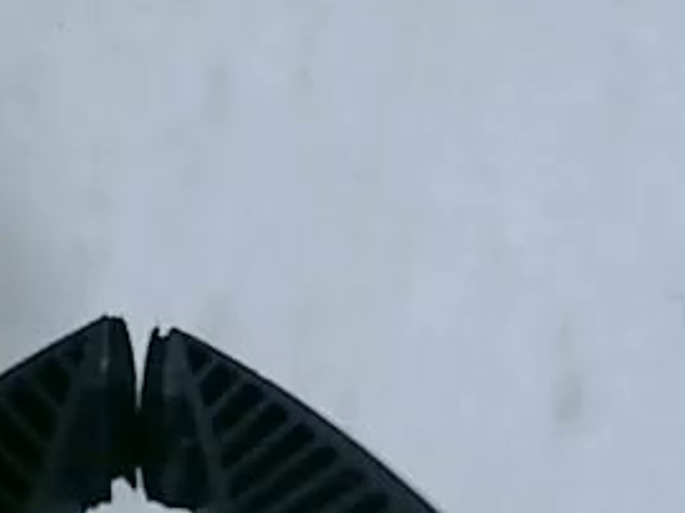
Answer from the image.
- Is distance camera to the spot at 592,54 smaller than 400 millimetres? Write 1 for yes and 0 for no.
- 1
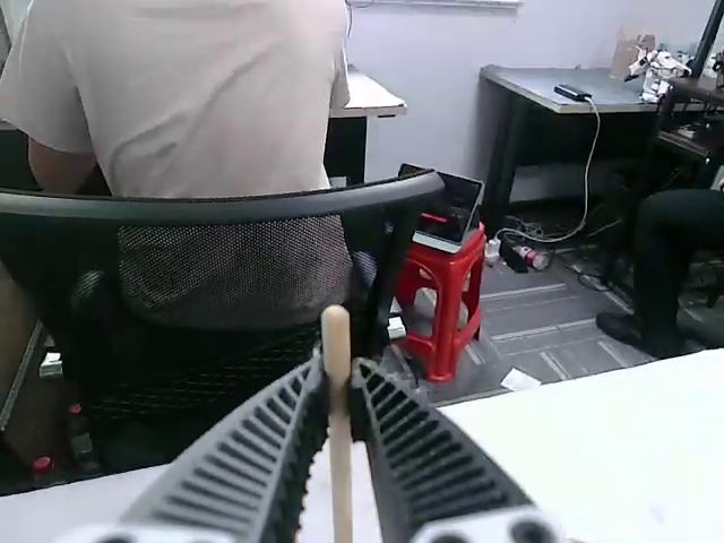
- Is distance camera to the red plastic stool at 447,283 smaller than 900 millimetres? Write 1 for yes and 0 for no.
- 0
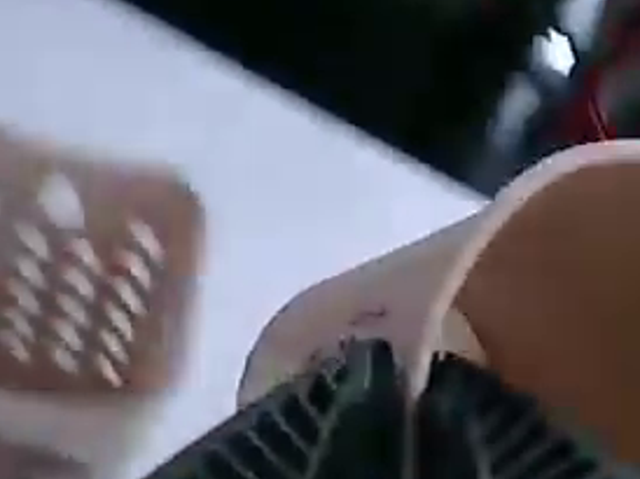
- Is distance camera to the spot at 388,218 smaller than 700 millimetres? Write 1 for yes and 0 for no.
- 1
